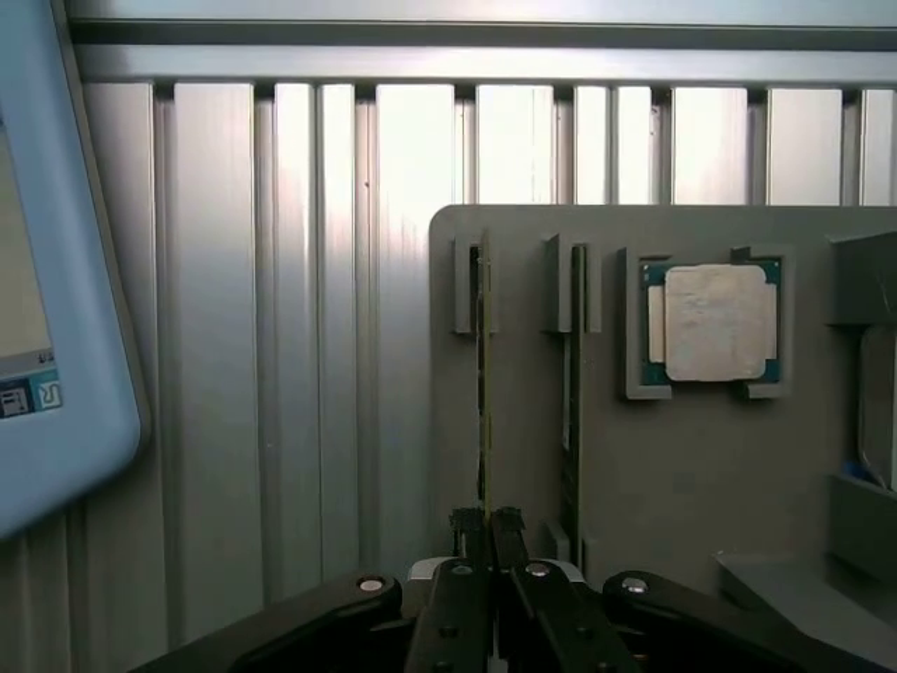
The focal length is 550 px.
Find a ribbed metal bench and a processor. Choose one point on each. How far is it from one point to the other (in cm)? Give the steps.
Ribbed metal bench: pixel (226, 352), depth: about 22.1 cm
Processor: pixel (714, 323), depth: about 20.4 cm
Offset in the image plane: about 18.8 cm
Depth offset = 22.1 - 20.4 = 1.7 cm
Straight-line distance = sqrt(offset in the image plane^2 + depth offset^2) = sqrt(18.8^2 + 1.7^2) = 18.9 cm
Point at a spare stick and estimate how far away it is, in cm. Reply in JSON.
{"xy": [573, 380], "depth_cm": 19.8}
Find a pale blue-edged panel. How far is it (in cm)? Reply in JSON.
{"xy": [70, 281], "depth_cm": 18.5}
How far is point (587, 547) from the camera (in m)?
0.20
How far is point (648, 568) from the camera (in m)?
0.22
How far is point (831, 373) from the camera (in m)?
0.22
